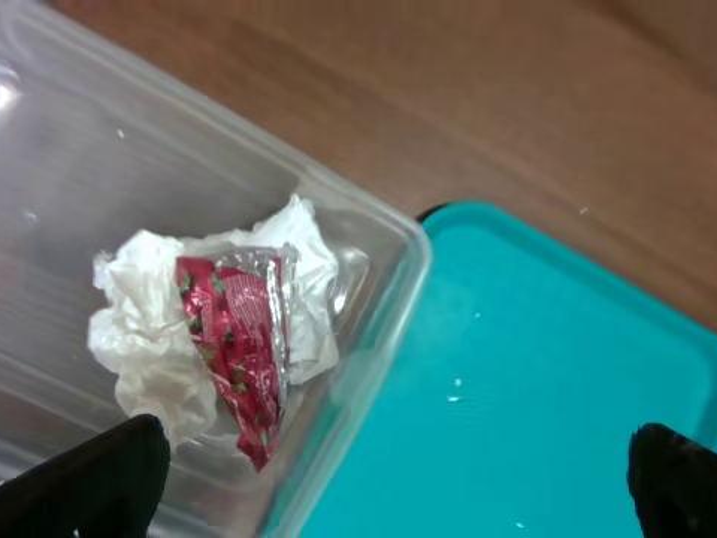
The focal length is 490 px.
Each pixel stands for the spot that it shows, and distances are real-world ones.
- the point at <265, 262> → the point at <571, 470> length: 28.0 cm
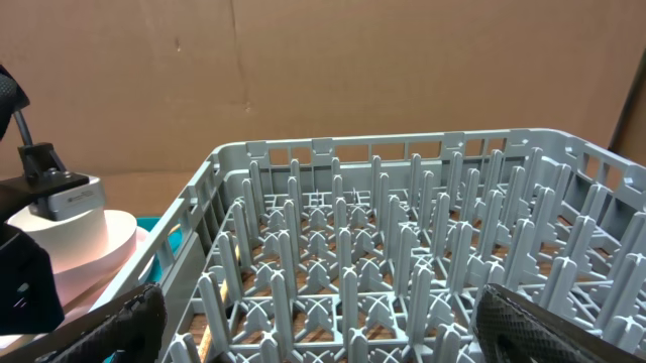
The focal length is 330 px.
- the point at <240, 74> → the plain brown cardboard wall @ <405, 61> length: 27.6 cm
